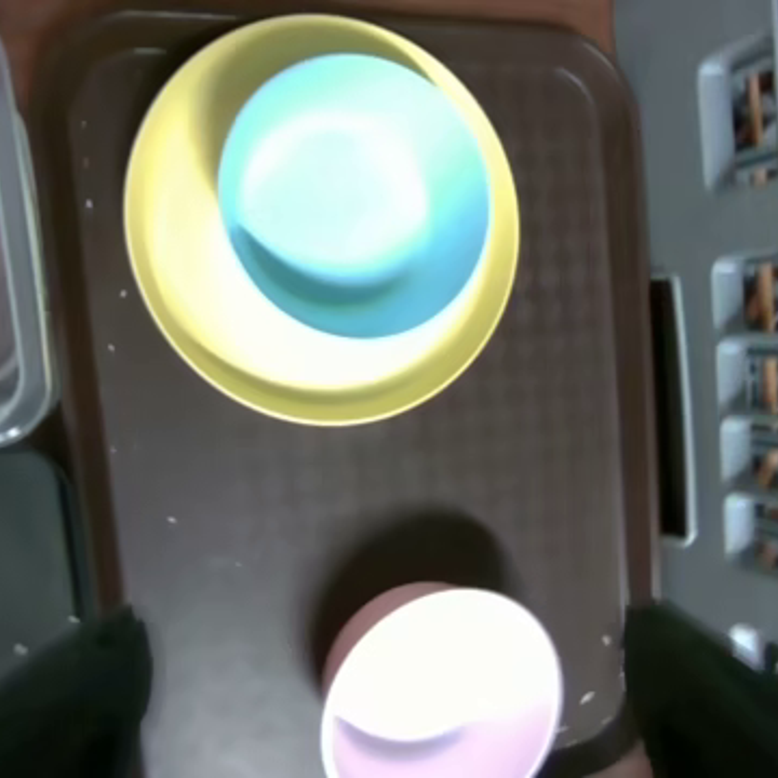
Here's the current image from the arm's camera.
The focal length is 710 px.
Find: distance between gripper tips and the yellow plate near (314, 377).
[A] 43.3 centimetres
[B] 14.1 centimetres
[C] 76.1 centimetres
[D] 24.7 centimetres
[D] 24.7 centimetres
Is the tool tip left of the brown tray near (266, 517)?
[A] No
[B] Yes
[A] No
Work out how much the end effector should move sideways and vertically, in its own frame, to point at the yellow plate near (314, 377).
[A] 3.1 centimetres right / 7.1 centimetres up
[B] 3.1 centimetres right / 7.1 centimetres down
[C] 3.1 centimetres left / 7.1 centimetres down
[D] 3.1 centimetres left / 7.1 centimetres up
[C] 3.1 centimetres left / 7.1 centimetres down
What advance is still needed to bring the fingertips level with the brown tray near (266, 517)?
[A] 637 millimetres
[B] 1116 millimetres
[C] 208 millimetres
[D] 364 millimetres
[C] 208 millimetres
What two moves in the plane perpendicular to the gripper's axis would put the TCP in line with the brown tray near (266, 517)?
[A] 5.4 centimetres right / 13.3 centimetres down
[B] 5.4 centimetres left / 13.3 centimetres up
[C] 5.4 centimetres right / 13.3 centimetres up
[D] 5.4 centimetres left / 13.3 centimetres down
[D] 5.4 centimetres left / 13.3 centimetres down
